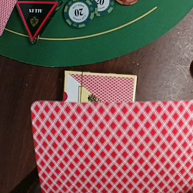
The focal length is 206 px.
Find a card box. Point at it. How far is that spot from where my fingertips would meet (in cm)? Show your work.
Where the fingertips would meet: pixel (117, 172), depth ≈ 9.3 cm
Card box: pixel (101, 88), depth ≈ 25.4 cm
Ahead = object depth - fingertip depth = 25.4 - 9.3 = 16.1 cm
Right of the fingertips ≈ -1.9 cm
Down from the fingertips ≈ -2.6 cm
Distance = sqrt(ahead^2 + right^2 + down^2) = sqrt(16.1^2 + (-1.9)^2 + (-2.6)^2) = 16.4 cm
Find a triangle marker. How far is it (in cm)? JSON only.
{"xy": [37, 16], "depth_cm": 24.9}
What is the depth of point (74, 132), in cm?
6.7
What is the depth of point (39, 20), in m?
0.250
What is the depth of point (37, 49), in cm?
26.2
